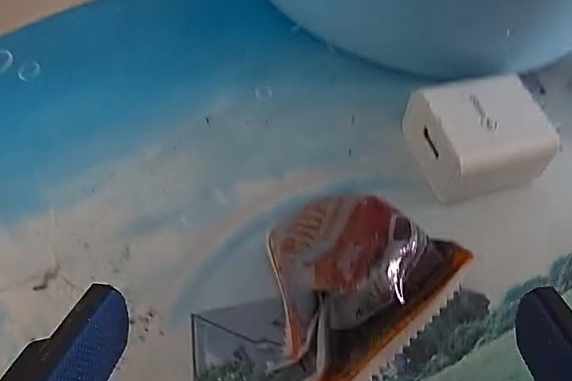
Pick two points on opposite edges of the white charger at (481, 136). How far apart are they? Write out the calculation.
Physical size: about 4.1 cm
Opposite edges: (466, 80), (496, 191)
Size in the image = sqrt((496 - 466)^2 + (191 - 80)^2) = 115 px
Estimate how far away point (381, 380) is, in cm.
12.9
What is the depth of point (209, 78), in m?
0.19
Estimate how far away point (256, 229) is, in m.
0.16
